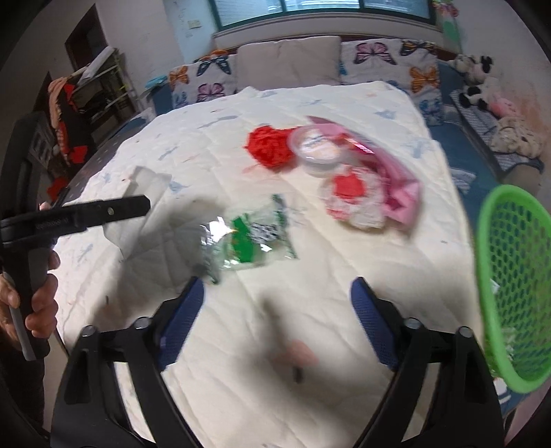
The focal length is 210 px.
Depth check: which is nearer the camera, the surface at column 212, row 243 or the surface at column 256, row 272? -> the surface at column 256, row 272
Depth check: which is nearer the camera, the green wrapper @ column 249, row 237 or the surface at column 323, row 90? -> the green wrapper @ column 249, row 237
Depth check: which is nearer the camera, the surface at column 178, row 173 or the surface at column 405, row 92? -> the surface at column 178, row 173
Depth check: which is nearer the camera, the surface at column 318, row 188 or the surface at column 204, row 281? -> the surface at column 204, row 281
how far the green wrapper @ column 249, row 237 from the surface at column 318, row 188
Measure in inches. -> about 3.7 inches
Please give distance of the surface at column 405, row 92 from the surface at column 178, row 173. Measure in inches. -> about 42.4 inches
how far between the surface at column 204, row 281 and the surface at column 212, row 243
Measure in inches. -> about 1.6 inches
